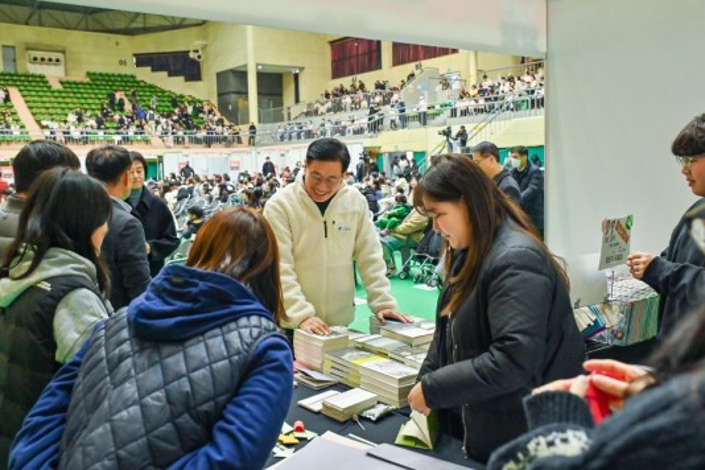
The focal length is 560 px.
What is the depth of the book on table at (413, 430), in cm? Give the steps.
Edge pixels: (396, 435), (437, 435)
Real size ≈ 10.1 cm
Size in pixels = 437 - 396 = 41 px
Distance from the camera = focal length * real size / size in pixels = 560 * 10.1 / 41 = 138.0 cm
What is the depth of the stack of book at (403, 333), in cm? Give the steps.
Edge pixels: (379, 333), (433, 334)
Real size ≈ 18.1 cm
Size in pixels = sqrt((433 - 379)^2 + (334 - 333)^2) = 54 px
Distance from the camera = focal length * real size / size in pixels = 560 * 18.1 / 54 = 187.7 cm
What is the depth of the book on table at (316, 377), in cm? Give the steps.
Edge pixels: (294, 363), (338, 382)
Real size ≈ 14.9 cm
Size in pixels = sqrt((338 - 294)^2 + (382 - 363)^2) = 48 px
Distance from the camera = focal length * real size / size in pixels = 560 * 14.9 / 48 = 173.8 cm
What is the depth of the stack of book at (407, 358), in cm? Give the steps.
Edge pixels: (390, 351), (421, 365)
Real size ≈ 10.6 cm
Size in pixels = sqrt((421 - 390)^2 + (365 - 351)^2) = 34 px
Distance from the camera = focal length * real size / size in pixels = 560 * 10.6 / 34 = 174.6 cm
